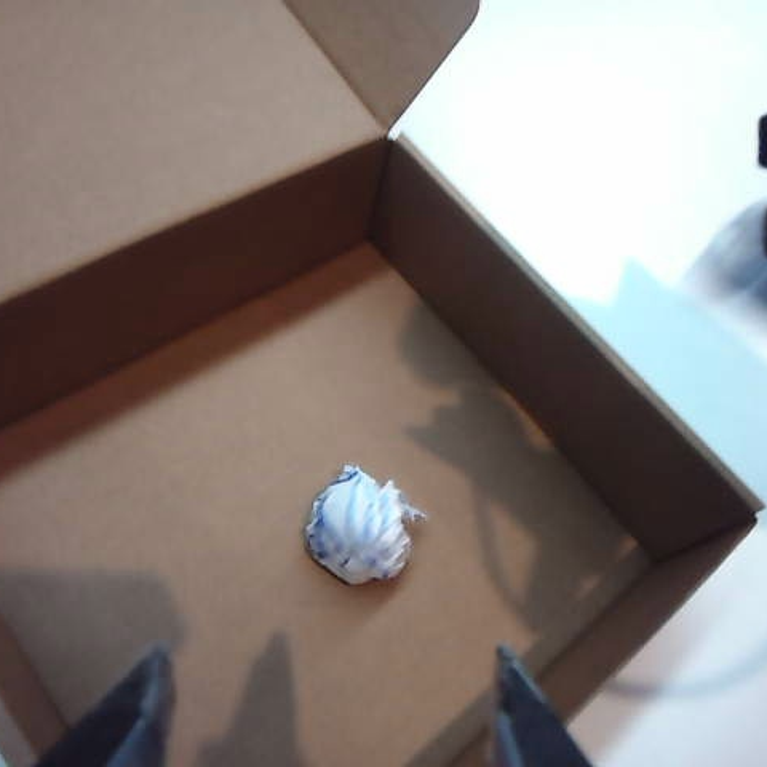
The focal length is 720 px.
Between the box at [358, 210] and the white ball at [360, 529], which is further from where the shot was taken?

box

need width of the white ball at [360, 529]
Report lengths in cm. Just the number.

3.6

